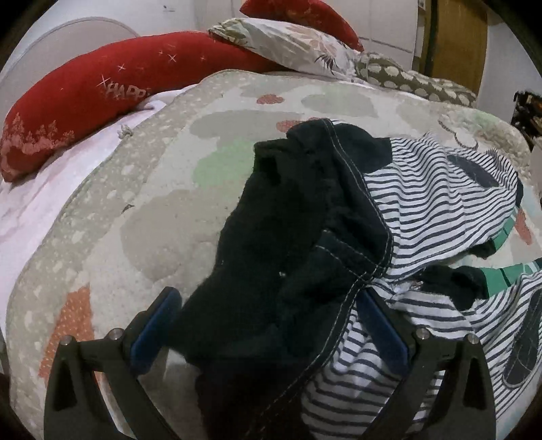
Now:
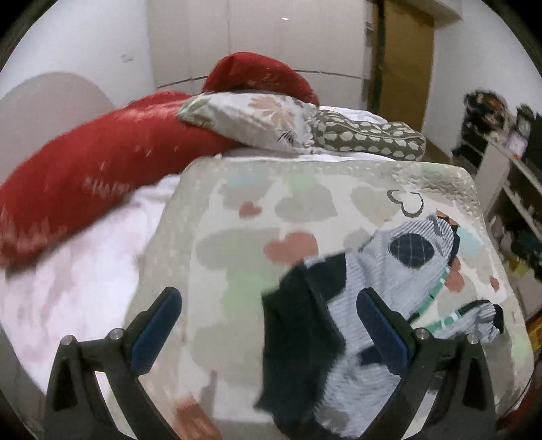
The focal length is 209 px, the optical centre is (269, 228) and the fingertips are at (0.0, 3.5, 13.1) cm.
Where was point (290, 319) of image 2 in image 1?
[294, 174]
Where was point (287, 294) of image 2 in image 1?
[297, 144]
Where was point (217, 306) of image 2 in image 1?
[191, 169]
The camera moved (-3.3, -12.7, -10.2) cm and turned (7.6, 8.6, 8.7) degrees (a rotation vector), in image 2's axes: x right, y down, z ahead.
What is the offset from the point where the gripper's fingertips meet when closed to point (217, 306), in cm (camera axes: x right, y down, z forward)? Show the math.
In image 1: (191, 169)
Lens distortion: too large to triangulate
Estimated depth ≈ 27.2 cm
Right of the camera ≈ -7.2 cm
Down from the camera ≈ 11.1 cm
From the fingertips = (right, down, depth) − fingertips = (-7.2, 11.1, 27.2) − (0.0, 3.5, 13.1) = (-7.2, 7.6, 14.1) cm
If I closed now, would that point be between the fingertips? no
